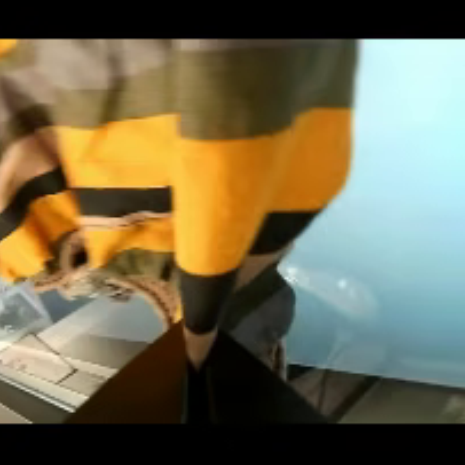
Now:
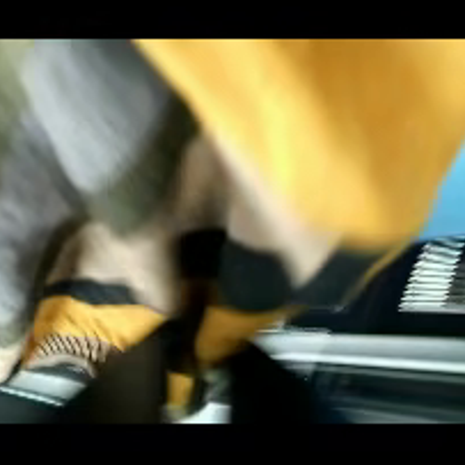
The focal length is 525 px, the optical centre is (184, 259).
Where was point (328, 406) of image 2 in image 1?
on the gripper
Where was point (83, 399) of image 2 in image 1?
on the gripper
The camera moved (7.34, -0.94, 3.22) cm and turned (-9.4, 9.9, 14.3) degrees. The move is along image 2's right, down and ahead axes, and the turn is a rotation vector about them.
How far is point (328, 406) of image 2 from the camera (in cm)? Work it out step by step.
In image 1: it moves with the camera, so can't triangulate
Depth by eye ≈ 10.5 cm
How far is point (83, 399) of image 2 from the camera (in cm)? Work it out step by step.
In image 1: it moves with the camera, so can't triangulate
Depth by eye ≈ 10.6 cm
